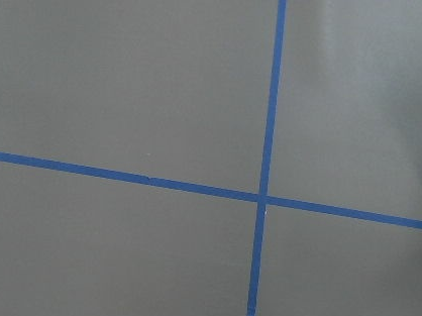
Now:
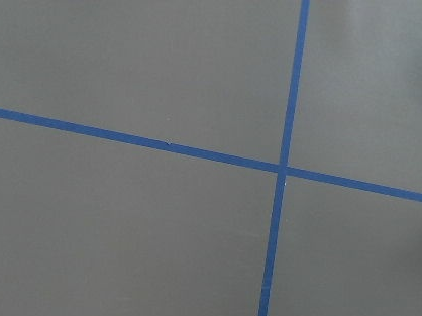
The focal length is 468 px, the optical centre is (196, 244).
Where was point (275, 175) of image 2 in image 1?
[255, 204]
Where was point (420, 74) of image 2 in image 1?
[394, 101]
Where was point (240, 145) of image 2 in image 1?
[220, 177]
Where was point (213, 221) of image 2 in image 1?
[196, 252]
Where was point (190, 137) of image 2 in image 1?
[170, 171]
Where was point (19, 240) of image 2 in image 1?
[4, 278]
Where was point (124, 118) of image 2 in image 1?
[105, 154]
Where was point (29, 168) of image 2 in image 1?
[13, 206]
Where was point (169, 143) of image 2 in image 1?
[150, 177]
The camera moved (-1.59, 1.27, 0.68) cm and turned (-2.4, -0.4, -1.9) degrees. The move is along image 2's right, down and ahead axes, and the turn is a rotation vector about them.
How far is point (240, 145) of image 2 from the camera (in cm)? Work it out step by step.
Same point in image 1: (220, 177)
Lens distortion: small
Corrected for the turn = (220, 177) rotated by (2.4, 0.4, 1.9) degrees = (226, 158)
Disparity in x = 226 - 240 = -14 px
Pixels from centre = 226 - 196 = 30 px
Depth = (focal length * move right - pixels from centre * move ahead) / disparity = (468 * (-1.59) - 30 * 0.68) / (-14) = (-744.12 - 20.4) / (-14) = -764.52 / (-14) = 54.6 cm
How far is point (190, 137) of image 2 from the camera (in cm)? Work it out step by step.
Same point in image 1: (170, 171)
Lens distortion: small
Corrected for the turn = (170, 171) rotated by (2.4, 0.4, 1.9) degrees = (176, 150)
Disparity in x = 176 - 190 = -14 px
Pixels from centre = 176 - 196 = -20 px
Depth = (focal length * move right - pixels from centre * move ahead) / disparity = (468 * (-1.59) - (-20) * 0.68) / (-14) = (-744.12 - (-13.6)) / (-14) = -730.52 / (-14) = 52.2 cm
